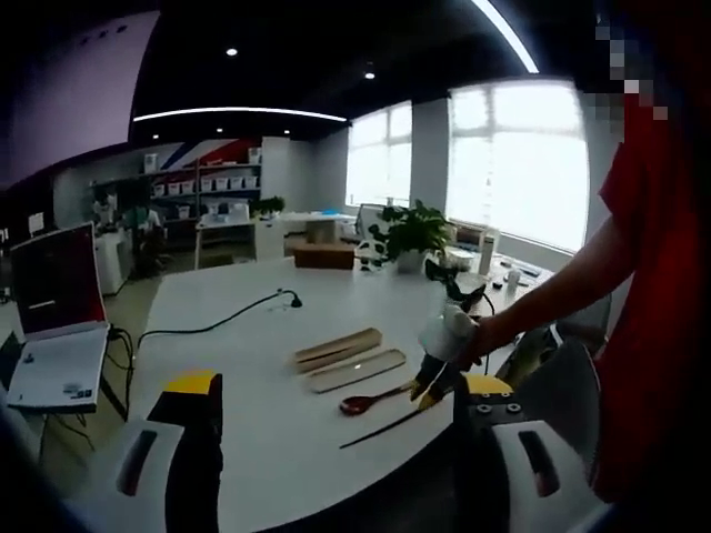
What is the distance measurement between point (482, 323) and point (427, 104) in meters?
3.625

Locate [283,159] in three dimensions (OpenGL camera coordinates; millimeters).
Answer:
(-1709, 2914, -5628)

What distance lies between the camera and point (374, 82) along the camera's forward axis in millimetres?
2969

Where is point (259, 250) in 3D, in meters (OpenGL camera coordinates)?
(-1.226, 0.253, -3.092)

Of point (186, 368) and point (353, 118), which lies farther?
point (353, 118)

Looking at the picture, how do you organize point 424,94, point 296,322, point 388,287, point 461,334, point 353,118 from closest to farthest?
point 461,334 → point 296,322 → point 388,287 → point 424,94 → point 353,118

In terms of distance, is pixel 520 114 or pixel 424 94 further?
pixel 424 94

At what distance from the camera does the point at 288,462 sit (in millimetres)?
263

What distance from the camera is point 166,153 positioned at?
4.117 m

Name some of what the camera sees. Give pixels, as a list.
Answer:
- laptop [49,321]

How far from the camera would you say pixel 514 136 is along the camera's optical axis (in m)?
1.839

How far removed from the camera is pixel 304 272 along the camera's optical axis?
1113 mm

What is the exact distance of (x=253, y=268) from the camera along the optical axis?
1.130 meters

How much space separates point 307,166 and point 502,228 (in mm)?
5313

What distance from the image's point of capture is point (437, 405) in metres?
0.383

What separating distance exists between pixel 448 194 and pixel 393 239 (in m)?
2.162

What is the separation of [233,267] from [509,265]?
5.904 ft

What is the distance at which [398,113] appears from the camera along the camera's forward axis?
3.414m
